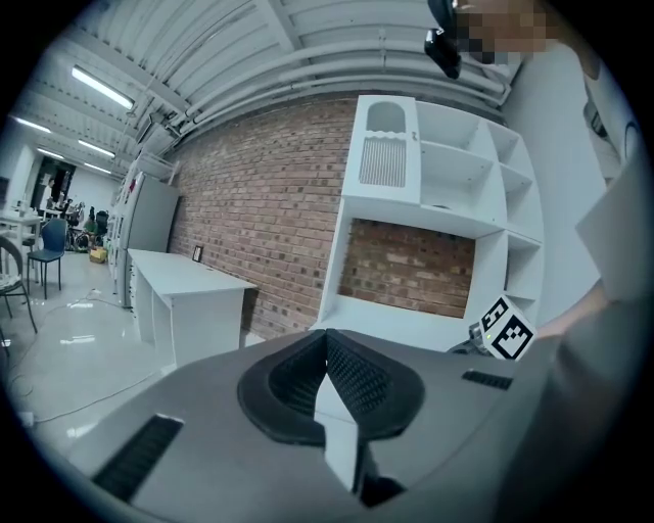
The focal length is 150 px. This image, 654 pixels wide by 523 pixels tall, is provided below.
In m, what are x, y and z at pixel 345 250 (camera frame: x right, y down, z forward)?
(0.110, -0.042, 0.873)

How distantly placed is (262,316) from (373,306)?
76.3 cm

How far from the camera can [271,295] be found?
3.304 feet

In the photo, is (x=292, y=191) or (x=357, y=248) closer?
(x=357, y=248)

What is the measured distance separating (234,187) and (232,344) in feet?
4.185

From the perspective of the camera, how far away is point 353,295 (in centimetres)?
86.7

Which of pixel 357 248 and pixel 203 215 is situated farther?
pixel 203 215

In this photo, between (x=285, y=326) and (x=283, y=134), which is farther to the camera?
(x=283, y=134)

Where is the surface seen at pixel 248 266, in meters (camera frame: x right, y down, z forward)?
(-0.580, 0.060, 1.075)

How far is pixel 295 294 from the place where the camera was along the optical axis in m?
0.963

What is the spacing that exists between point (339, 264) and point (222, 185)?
4.556 feet

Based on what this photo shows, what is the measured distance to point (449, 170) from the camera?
623mm

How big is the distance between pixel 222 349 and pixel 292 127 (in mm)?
1785

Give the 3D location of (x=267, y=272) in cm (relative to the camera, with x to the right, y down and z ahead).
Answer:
(-41.4, 9.9, 103.0)

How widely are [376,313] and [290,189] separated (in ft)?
3.196

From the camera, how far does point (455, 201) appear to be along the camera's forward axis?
693mm

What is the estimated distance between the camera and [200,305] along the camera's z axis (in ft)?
2.049

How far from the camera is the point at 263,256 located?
41.27 inches

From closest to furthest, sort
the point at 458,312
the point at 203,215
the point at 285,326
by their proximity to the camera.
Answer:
the point at 458,312, the point at 285,326, the point at 203,215

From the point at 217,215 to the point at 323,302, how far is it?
4.312 feet

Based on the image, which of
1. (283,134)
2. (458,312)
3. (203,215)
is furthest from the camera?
(203,215)

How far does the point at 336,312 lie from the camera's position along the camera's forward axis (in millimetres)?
760

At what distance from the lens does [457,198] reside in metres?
0.690
